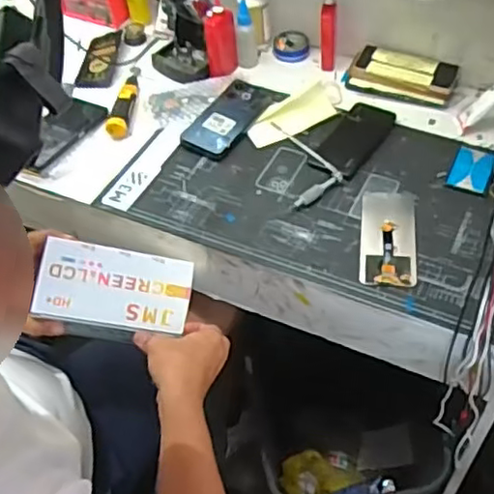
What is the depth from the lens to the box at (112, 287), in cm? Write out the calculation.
Edges: (35, 280), (188, 310)
True size across the line of sight ~ 19.2 cm
Apparent size = sqrt((188 - 35)**2 + (310 - 280)**2) = 156 px
Focal length ~ 630 px
Distance = focal length * true size / apparent size = 630 * 19.2 / 156 = 77.5 cm
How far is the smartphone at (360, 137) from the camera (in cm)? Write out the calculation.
Edges: (391, 111), (339, 172)
True size across the line of sight ~ 11.9 cm
Apparent size = sqrt((391 - 339)**2 + (172 - 111)**2) = 80 px
Distance = focal length * true size / apparent size = 630 * 11.9 / 80 = 93.7 cm
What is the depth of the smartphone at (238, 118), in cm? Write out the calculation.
Edges: (194, 152), (262, 87)
True size across the line of sight ~ 14.5 cm
Apparent size = sqrt((262 - 194)**2 + (152 - 87)**2) = 94 px
Distance = focal length * true size / apparent size = 630 * 14.5 / 94 = 97.2 cm
